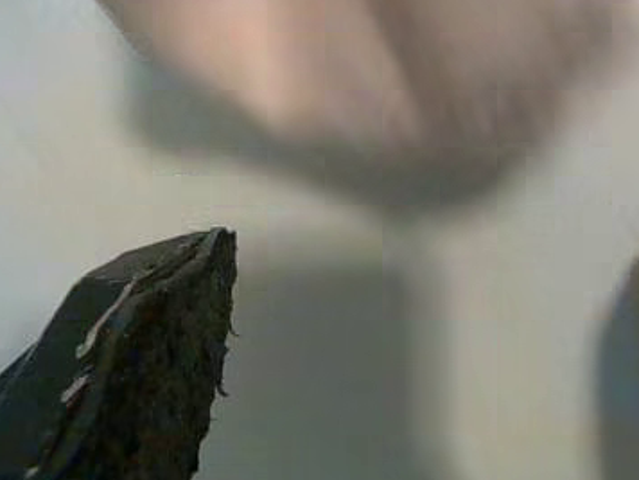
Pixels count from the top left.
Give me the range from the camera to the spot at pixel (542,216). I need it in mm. About 108 mm.
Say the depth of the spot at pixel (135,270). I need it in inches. 3.4 in from the camera.
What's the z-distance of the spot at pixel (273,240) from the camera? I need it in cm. The spot at pixel (273,240) sits about 11.9 cm away.
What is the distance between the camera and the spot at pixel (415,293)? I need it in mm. 116 mm or so.
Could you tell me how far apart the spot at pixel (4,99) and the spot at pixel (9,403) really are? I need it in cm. Around 7.7 cm.
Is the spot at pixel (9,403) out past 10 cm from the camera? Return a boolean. false
